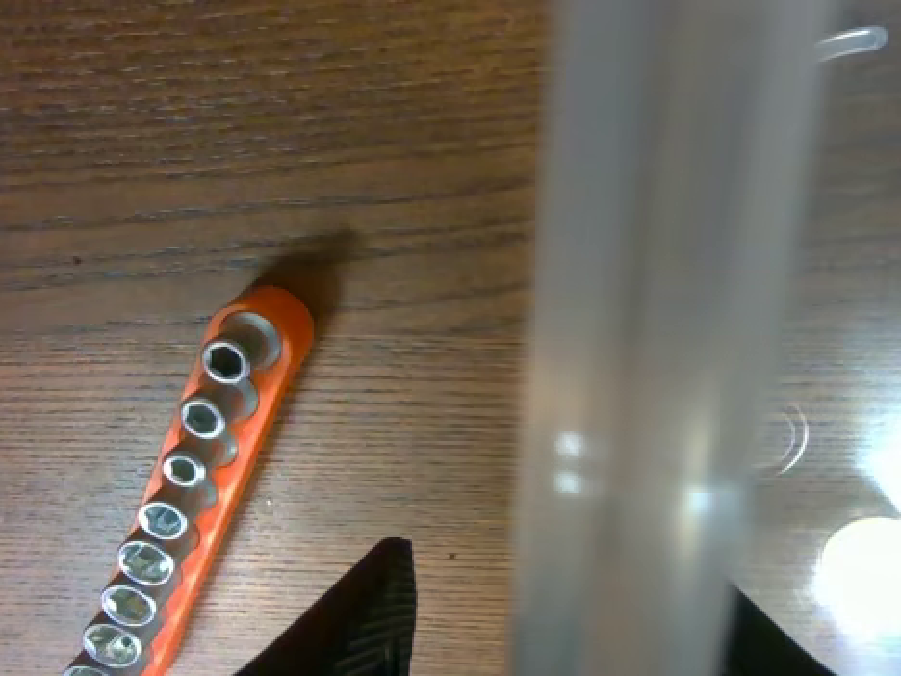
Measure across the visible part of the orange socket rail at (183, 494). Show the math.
Real size ≈ 1.7 cm
Endpoints: (149, 480), (231, 515)
Size in the image = sqrt((231 - 149)^2 + (515 - 480)^2) = 89 px
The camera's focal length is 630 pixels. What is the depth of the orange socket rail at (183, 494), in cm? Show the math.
Distance = focal length * real size / size in the image = 630 * 1.7 / 89 = 12.0 cm
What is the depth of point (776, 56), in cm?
10.3
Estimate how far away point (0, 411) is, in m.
0.137
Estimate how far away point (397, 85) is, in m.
0.108
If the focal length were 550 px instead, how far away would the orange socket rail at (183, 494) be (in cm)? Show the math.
Distance = focal length * real size / size in the image = 550 * 1.7 / 89 = 10.5 cm
